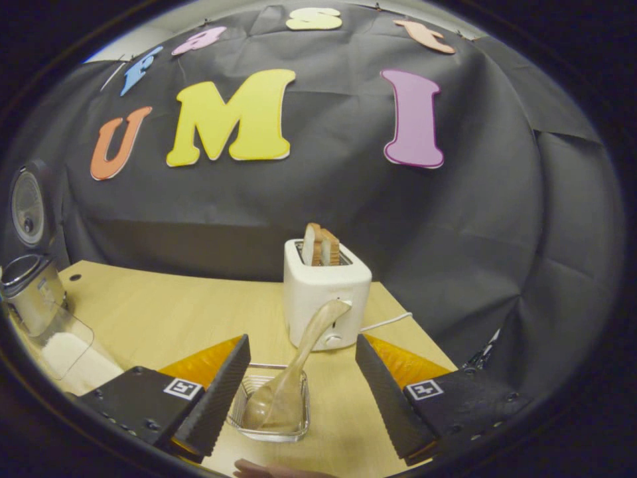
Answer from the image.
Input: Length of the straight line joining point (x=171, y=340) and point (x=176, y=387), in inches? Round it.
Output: My estimate is 13 inches.
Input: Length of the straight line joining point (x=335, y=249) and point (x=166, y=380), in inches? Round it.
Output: My estimate is 13 inches.
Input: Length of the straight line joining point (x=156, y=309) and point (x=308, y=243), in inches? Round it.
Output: My estimate is 15 inches.
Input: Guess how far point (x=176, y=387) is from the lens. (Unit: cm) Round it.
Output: About 5 centimetres from the camera.
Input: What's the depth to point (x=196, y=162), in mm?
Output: Roughly 467 millimetres from the viewpoint.
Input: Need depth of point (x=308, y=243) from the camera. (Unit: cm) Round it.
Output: Around 40 centimetres.
